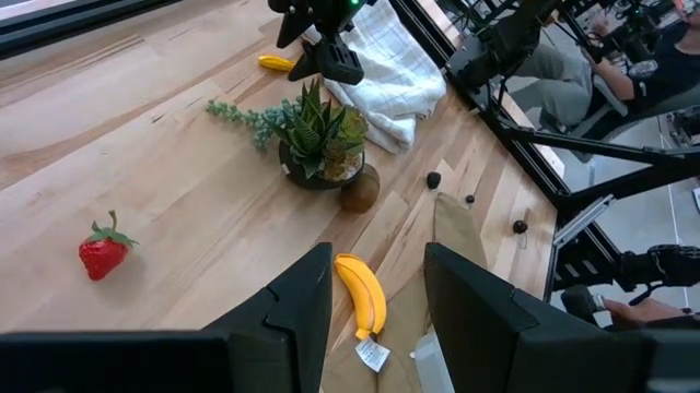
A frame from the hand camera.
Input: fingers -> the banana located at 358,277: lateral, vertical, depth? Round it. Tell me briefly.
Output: Move 0 centimeters to the left, 17 centimeters down and 25 centimeters forward.
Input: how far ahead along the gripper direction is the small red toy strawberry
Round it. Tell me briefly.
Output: Close to 15 centimeters.
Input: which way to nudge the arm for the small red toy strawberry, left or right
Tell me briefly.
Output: Left!
